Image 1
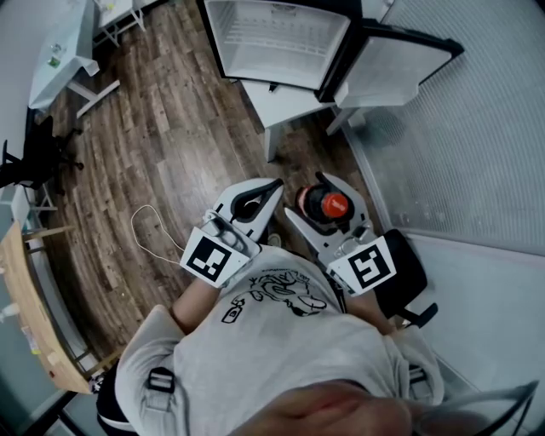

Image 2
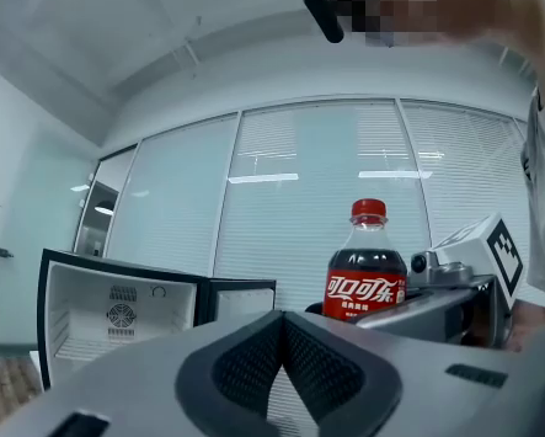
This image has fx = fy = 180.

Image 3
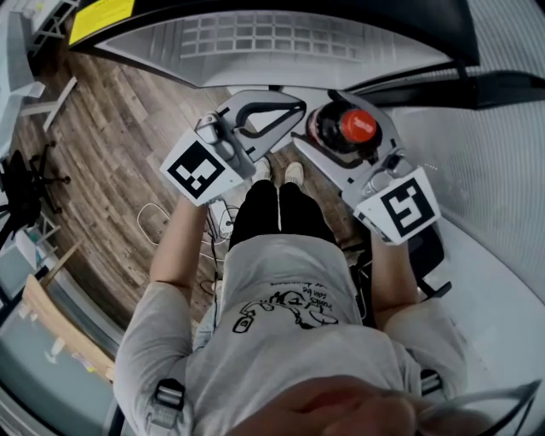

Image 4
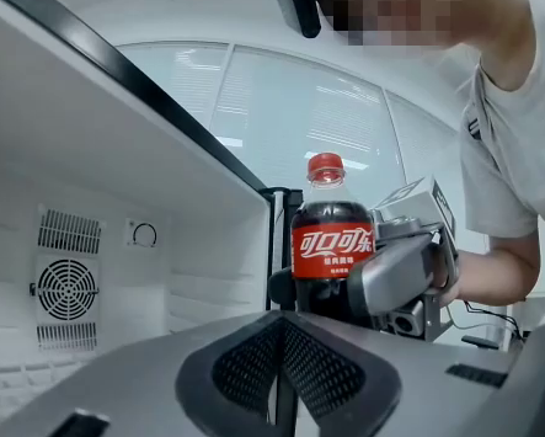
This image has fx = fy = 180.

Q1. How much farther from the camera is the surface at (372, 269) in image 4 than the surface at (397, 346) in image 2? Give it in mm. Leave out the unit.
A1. 23

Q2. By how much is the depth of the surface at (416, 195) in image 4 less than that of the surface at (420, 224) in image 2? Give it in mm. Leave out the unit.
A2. 593

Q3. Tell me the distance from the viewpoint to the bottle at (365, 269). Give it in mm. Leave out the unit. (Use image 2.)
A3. 103

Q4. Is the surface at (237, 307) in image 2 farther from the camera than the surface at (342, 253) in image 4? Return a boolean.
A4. True

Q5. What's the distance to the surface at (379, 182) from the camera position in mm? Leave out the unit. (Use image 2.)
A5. 854

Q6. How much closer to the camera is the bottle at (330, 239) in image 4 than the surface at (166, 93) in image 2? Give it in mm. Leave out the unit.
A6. 1587

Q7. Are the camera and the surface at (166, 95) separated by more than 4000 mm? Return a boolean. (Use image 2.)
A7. False

